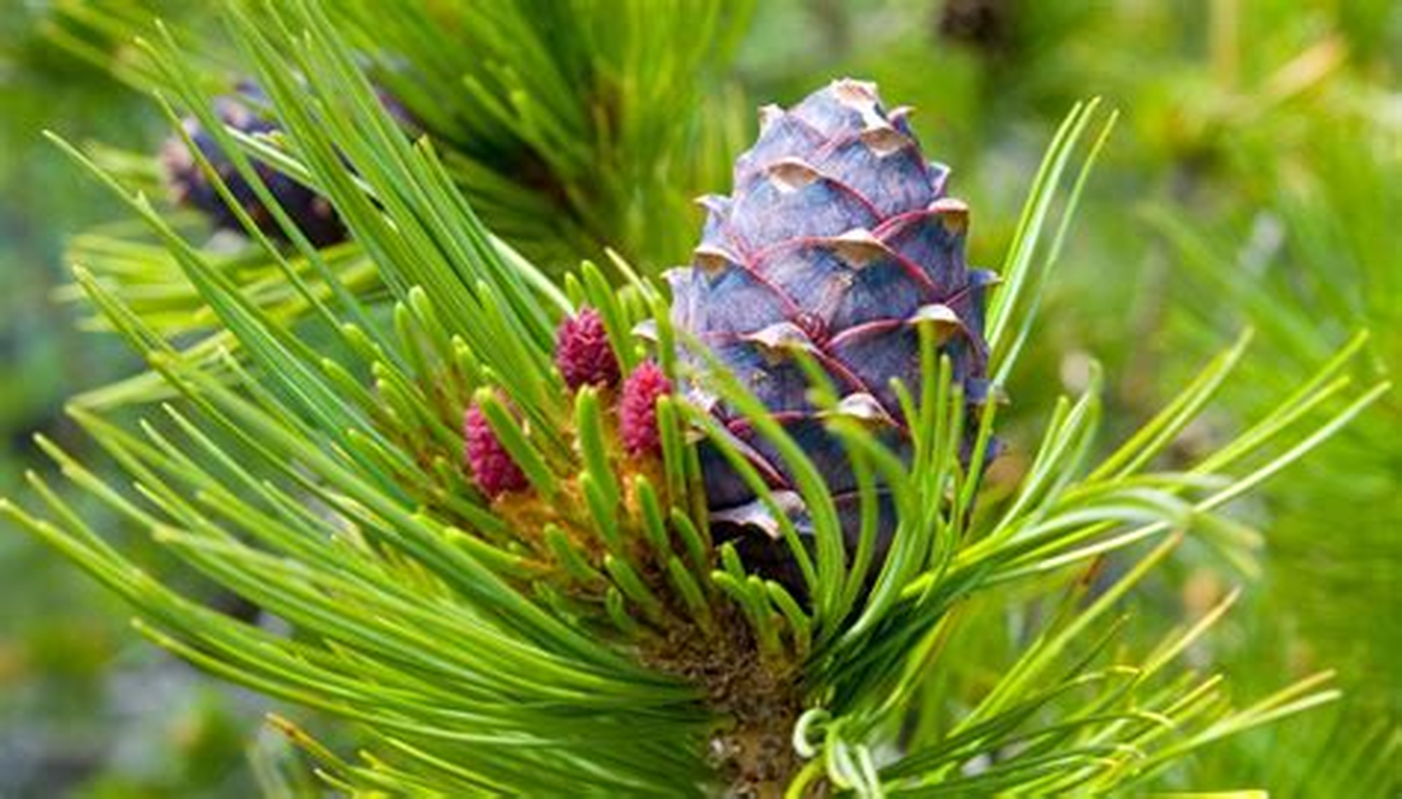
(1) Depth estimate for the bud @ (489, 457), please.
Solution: Around 0.382 meters.
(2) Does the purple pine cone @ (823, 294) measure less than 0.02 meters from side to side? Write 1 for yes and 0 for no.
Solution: 0
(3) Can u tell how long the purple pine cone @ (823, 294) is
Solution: About 0.068 meters.
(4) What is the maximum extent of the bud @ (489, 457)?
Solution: Best guess, 0.012 meters.
